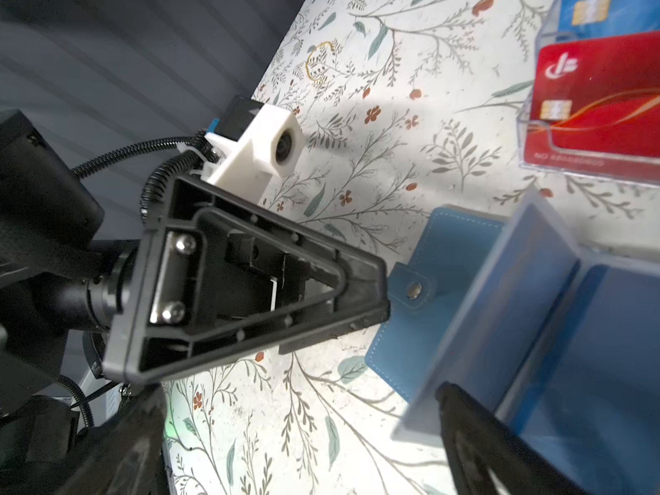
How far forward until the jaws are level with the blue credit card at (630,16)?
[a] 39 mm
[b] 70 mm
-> [b] 70 mm
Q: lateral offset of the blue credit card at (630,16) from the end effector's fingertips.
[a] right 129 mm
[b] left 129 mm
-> [a] right 129 mm
